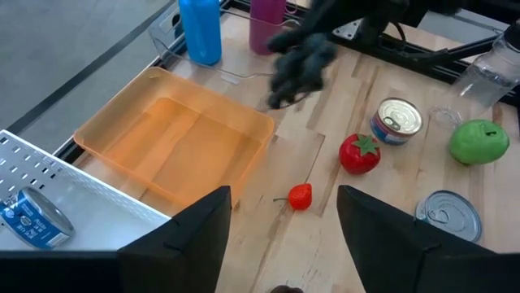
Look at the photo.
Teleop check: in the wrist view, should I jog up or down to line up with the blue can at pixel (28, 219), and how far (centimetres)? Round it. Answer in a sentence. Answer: In the wrist camera image, the vertical offset of the blue can at pixel (28, 219) from the gripper's pointing line is 12 centimetres down.
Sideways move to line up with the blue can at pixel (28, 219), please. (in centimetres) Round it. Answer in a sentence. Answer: The horizontal offset in the image from the tool tip to the blue can at pixel (28, 219) is 28 centimetres to the left.
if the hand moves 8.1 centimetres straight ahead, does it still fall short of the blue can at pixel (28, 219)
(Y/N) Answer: Y
